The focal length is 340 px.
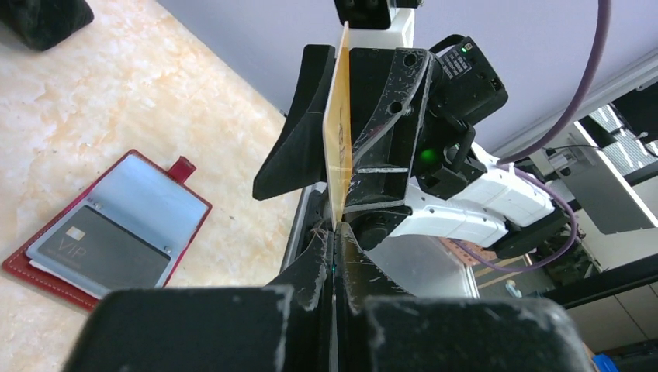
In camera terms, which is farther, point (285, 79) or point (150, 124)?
point (285, 79)

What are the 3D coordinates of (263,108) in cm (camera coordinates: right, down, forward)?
(-12.6, -13.8, 59.5)

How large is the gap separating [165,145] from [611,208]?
3.287ft

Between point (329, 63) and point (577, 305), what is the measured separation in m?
4.718

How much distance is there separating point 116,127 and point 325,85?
25.7 centimetres

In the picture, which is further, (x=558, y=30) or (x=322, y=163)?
(x=558, y=30)

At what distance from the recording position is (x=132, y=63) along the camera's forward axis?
41.9 cm

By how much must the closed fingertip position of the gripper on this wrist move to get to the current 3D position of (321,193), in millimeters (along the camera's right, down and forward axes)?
(-22, -7, 416)

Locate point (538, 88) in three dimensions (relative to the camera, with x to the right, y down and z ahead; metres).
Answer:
(0.386, -0.184, 0.628)

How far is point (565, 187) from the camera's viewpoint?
0.931 m

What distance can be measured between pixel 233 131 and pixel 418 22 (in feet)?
1.198

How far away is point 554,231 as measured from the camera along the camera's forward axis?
466 mm

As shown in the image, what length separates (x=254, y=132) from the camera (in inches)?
21.07

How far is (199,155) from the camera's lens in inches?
16.61

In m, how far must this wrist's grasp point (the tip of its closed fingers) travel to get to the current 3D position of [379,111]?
0.087

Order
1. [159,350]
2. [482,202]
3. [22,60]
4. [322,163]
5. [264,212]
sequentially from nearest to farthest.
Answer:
[159,350], [322,163], [22,60], [482,202], [264,212]

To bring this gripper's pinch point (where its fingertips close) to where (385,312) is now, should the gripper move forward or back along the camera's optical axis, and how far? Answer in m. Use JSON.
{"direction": "back", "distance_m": 0.117}

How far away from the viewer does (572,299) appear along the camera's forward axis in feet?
12.162

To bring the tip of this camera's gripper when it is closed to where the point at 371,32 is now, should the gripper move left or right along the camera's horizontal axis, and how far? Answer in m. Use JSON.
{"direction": "right", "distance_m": 0.025}

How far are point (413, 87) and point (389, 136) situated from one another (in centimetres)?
3.4

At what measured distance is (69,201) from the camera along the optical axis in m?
0.283

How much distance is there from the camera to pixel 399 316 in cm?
3.2

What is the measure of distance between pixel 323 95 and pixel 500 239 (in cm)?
40.1

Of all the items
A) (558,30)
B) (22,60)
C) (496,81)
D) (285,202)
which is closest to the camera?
(496,81)

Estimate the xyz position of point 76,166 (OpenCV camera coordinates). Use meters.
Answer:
(-0.236, -0.018, 0.303)

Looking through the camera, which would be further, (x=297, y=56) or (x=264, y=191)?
(x=297, y=56)

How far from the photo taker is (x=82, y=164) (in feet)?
1.008
